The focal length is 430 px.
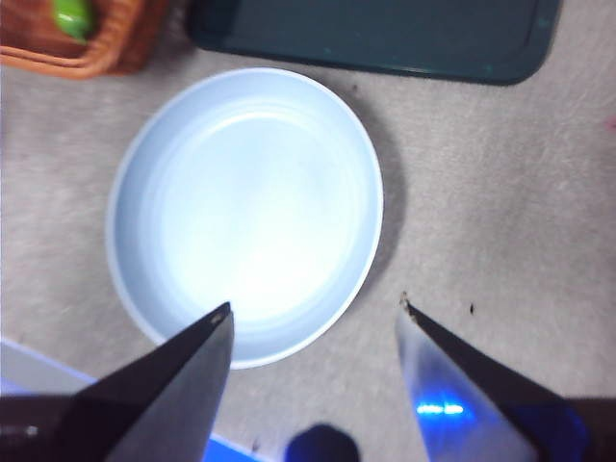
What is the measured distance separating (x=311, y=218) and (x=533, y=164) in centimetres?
14.2

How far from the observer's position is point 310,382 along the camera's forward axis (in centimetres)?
28.0

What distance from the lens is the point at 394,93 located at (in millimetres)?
294

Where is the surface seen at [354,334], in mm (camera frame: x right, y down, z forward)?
(25, 67, 276)

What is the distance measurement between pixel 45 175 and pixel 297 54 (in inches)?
9.53

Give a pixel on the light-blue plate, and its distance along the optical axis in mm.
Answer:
(245, 206), 313 mm

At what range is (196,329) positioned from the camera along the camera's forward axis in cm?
10.7

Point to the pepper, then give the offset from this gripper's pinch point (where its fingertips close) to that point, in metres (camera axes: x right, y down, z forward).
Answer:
(72,15), offset (-0.195, -0.201, 0.225)

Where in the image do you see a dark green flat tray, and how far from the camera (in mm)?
(375, 39), 299 mm

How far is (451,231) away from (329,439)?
5.88 inches

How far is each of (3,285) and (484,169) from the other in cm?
39.4

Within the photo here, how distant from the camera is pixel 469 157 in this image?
0.892ft

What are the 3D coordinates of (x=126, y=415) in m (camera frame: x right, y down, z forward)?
(-0.030, 0.030, 0.070)

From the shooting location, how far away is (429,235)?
10.69 inches

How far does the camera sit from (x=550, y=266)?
248 mm

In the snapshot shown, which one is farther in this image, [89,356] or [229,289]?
[89,356]

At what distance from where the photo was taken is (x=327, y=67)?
0.313m

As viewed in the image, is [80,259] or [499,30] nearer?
[499,30]

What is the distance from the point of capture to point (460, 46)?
0.920 feet

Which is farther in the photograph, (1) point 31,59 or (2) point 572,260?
(1) point 31,59
